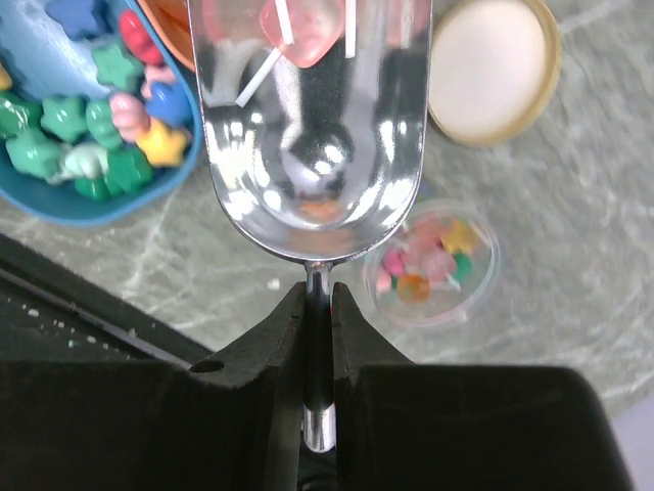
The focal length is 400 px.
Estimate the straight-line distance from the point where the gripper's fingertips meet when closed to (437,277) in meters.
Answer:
0.142

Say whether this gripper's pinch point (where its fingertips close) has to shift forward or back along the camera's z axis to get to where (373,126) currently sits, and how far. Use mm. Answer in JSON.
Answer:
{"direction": "back", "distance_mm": 26}

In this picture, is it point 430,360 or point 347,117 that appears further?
point 430,360

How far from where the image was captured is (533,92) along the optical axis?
25.4cm

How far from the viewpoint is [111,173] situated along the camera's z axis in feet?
0.659

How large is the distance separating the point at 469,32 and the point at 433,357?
0.253 m

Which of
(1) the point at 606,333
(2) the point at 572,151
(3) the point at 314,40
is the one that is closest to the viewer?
(3) the point at 314,40

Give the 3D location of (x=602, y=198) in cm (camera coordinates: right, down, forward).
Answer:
(20.6, -3.4, 30.7)

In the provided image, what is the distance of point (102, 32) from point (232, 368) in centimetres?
18.9

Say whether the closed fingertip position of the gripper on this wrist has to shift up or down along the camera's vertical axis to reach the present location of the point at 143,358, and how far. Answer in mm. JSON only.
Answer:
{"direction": "down", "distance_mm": 67}

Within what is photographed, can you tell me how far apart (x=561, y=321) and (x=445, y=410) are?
38.8cm

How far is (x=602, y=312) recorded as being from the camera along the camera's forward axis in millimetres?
367

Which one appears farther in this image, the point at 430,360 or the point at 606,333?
the point at 606,333

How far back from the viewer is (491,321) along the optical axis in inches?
13.55

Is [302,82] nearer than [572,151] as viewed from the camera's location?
Yes

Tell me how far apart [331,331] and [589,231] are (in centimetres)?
29.9

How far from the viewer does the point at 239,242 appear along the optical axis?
0.871 feet

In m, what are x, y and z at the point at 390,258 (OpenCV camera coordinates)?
(0.037, 0.010, 0.264)

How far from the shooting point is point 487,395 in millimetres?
34

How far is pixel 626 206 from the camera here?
1.030 feet

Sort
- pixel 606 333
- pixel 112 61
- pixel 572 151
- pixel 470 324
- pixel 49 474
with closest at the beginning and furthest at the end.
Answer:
pixel 49 474 < pixel 112 61 < pixel 572 151 < pixel 470 324 < pixel 606 333

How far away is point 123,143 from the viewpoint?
207mm

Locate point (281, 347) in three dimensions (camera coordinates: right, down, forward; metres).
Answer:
(-0.012, 0.022, 0.087)

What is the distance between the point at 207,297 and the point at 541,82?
26.1 centimetres

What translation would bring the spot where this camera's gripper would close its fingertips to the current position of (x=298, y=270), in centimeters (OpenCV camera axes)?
(-2.0, 0.1, 13.5)

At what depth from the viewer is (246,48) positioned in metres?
0.112

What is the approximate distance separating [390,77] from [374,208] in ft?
0.131
